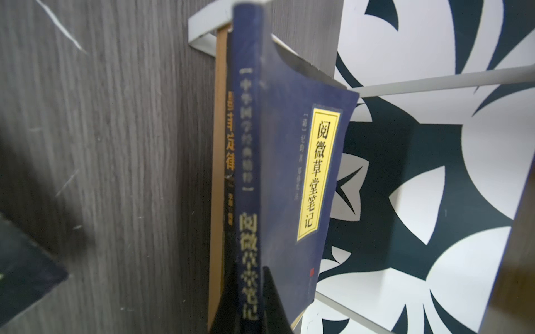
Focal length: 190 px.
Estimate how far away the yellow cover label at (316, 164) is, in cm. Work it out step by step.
Real size ≈ 9.2 cm
Edges: (302, 237), (327, 110)
Size in pixels = √((327 − 302)² + (237 − 110)²) = 129 px
Distance from the camera = focal length × real size ÷ size in pixels = 190 × 9.2 ÷ 129 = 13.6 cm
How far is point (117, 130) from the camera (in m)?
0.10
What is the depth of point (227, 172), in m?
0.10
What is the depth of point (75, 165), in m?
0.09
